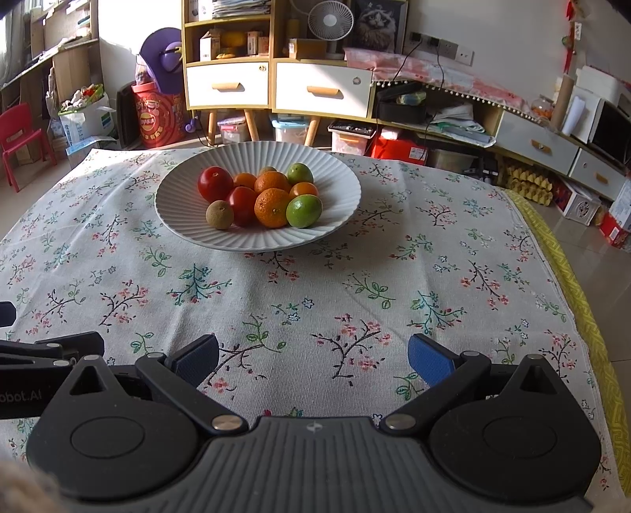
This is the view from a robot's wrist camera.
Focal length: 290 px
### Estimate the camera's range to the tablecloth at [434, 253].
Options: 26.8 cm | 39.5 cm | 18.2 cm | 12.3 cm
26.8 cm

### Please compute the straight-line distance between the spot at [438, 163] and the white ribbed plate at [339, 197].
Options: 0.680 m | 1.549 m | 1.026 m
1.026 m

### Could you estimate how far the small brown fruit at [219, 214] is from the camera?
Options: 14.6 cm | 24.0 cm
24.0 cm

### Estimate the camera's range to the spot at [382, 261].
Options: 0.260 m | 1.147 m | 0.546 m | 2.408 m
0.260 m

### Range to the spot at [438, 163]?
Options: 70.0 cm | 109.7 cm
109.7 cm

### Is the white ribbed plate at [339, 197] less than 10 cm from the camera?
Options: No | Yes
No

